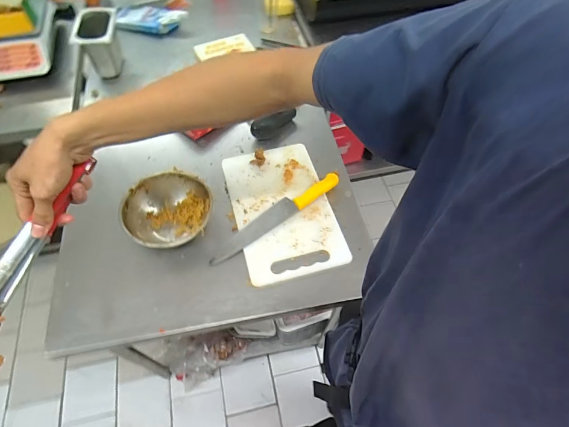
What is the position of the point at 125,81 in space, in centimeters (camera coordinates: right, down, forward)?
(-54.1, -44.8, 118.1)

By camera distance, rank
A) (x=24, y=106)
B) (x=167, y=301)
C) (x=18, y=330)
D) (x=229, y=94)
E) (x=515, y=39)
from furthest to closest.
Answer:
1. (x=18, y=330)
2. (x=24, y=106)
3. (x=167, y=301)
4. (x=229, y=94)
5. (x=515, y=39)

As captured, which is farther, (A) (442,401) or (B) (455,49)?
(A) (442,401)

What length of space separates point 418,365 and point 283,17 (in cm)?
134.9

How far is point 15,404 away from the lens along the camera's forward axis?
55.02 inches

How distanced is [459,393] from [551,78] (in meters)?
0.230

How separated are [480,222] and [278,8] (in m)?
1.322

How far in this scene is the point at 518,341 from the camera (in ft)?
0.684

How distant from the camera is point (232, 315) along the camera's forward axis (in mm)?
717

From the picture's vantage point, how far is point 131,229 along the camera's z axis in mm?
768

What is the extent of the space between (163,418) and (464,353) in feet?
4.778

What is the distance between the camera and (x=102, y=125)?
392 mm

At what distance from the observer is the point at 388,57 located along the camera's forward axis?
0.956ft

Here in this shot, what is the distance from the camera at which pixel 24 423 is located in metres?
1.372

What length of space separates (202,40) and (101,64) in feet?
1.298

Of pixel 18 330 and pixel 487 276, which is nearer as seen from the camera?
pixel 487 276

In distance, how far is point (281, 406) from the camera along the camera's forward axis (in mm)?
1404

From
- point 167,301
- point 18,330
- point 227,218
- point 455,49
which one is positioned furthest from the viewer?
point 18,330

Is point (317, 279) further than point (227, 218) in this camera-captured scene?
No

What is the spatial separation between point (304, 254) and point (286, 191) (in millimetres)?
180

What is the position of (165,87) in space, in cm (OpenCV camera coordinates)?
(-13.0, -13.8, 37.9)

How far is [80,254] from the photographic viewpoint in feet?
2.458

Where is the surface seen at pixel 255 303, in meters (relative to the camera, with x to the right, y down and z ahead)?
(-0.062, 0.190, 0.733)
